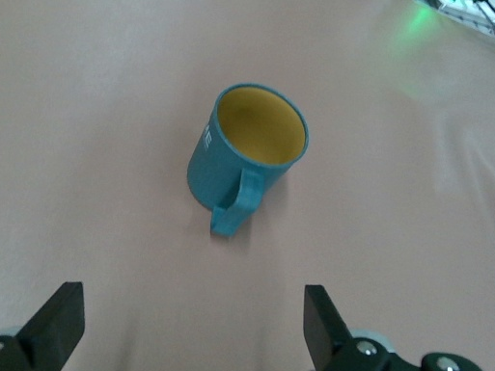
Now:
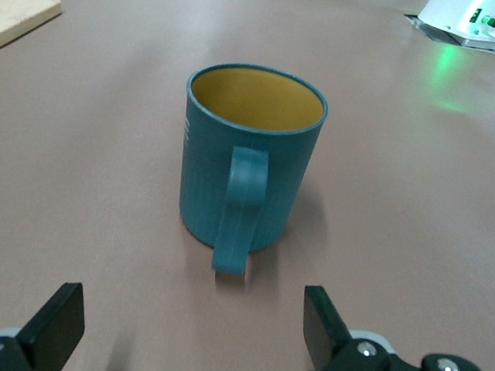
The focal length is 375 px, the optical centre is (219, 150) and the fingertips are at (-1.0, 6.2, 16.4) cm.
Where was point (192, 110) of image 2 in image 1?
[215, 134]
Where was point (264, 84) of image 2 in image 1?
[268, 106]
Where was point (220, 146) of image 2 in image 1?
[232, 164]
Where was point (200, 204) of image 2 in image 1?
[207, 187]
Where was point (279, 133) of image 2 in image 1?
[274, 167]
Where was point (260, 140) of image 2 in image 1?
[260, 168]
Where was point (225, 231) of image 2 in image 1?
[226, 217]
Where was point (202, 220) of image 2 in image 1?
[206, 194]
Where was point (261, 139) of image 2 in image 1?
[262, 168]
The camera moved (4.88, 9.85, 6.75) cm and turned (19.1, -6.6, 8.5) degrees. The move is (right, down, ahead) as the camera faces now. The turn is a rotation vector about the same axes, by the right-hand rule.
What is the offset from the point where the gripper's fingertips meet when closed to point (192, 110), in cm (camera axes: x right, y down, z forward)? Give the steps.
In image 1: (215, 134)
Lens distortion: small
With the camera's turn undone = (215, 134) rotated by (-19.1, 6.6, -8.5) degrees = (267, 260)
Shift in y = 260 − 110 = 150 px
Pixels from centre = 260 − 150 = 110 px
Depth = (focal length × move down − pixels from centre × move ahead) ÷ shift = (375 × 9.85 − 110 × 6.75) ÷ 150 = (3693.75 − 742.5) ÷ 150 = 2951.25 ÷ 150 = 19.7 cm
Right of the camera = (x − centre x) × depth ÷ focal length = (192 − 219) × 19.7 ÷ 375 = -1.4 cm
Down from the camera = (y − centre y) × depth ÷ focal length = (110 − 150) × 19.7 ÷ 375 = -2.1 cm
Offset = (right, down, depth) − fingertips = (-1.4, -2.1, 19.7) − (-1.0, 6.2, 16.4) = (-0.4, -8.3, 3.3) cm
Between the fingers? no
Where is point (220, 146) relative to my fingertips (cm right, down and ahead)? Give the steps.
In image 1: (232, 164)
Lens distortion: small
With the camera's turn undone = (232, 164) rotated by (-19.1, 6.6, -8.5) degrees = (290, 291)
Shift in y = 291 − 146 = 145 px
Pixels from centre = 291 − 150 = 141 px
Depth = (focal length × move down − pixels from centre × move ahead) ÷ shift = (375 × 9.85 − 141 × 6.75) ÷ 145 = (3693.75 − 951.75) ÷ 145 = 2742 ÷ 145 = 18.9 cm
Right of the camera = (x − centre x) × depth ÷ focal length = (220 − 219) × 18.9 ÷ 375 = 0.1 cm
Down from the camera = (y − centre y) × depth ÷ focal length = (146 − 150) × 18.9 ÷ 375 = -0.2 cm
Offset = (right, down, depth) − fingertips = (0.1, -0.2, 18.9) − (-1.0, 6.2, 16.4) = (1.1, -6.4, 2.5) cm
Between the fingers? no
